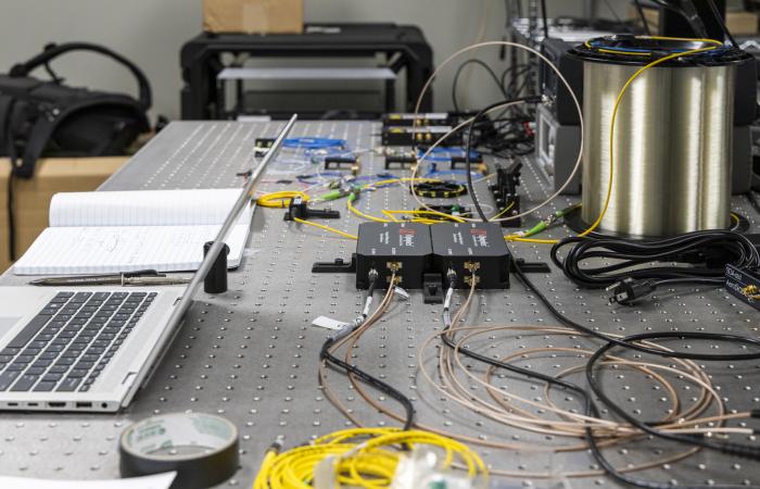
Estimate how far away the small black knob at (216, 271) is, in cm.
125.0
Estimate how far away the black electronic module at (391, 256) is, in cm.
125.7
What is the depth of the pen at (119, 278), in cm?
126.4
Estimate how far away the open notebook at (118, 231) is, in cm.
147.6
